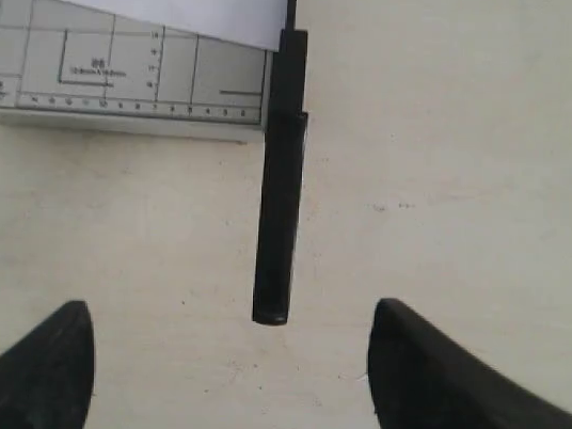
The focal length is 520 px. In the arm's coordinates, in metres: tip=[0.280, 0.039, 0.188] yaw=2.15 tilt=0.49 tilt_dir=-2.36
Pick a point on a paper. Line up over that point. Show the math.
Paper: at (234, 2)
Going straight down, the gripper lands at: (252, 304)
Gap right in the picture ≈ -0.017 m
Gap up in the picture ≈ 0.165 m
Picture right, in the arm's axes = (cos(yaw), sin(yaw)) = (cos(2.15), sin(2.15)) = (-0.547, 0.837)
Picture up, in the arm's axes = (-sin(yaw), cos(yaw)) = (-0.837, -0.547)
Move = gap right * picture right + gap up * picture up = -0.017 * (-0.547, 0.837) + 0.165 * (-0.837, -0.547) = (-0.129, -0.104) m
Target = tip + move = (0.280, 0.039) + (-0.129, -0.104) = (0.151, -0.065) m
Length of the move = sqrt((-0.129)^2 + (-0.104)^2) = 0.166 m
Lined up to begin with (within 0.02 m)? 0.166 >= 0.02, so no
